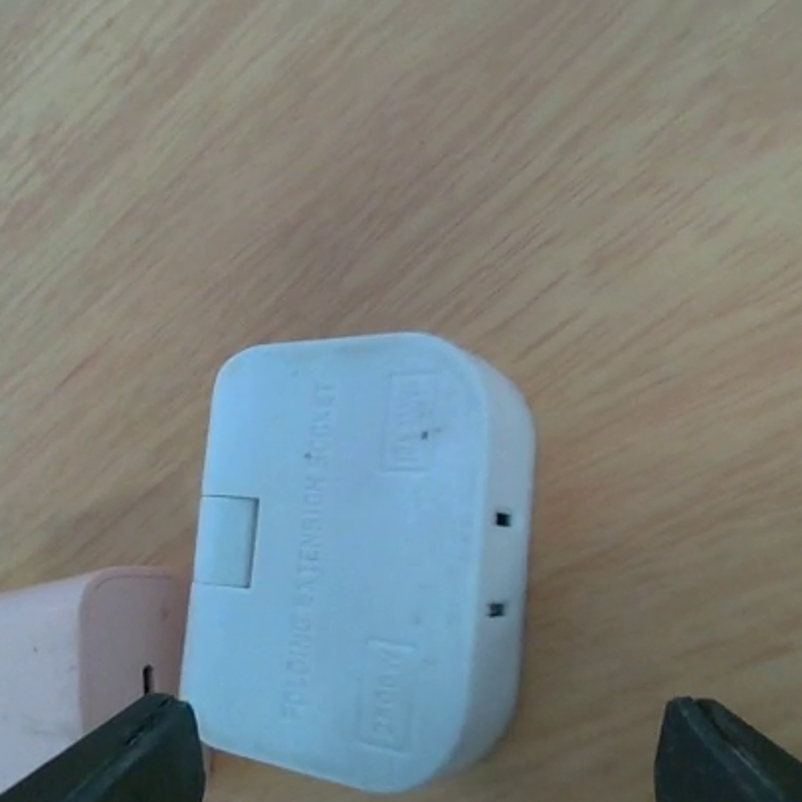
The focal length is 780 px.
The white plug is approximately 5.3 centimeters in width.
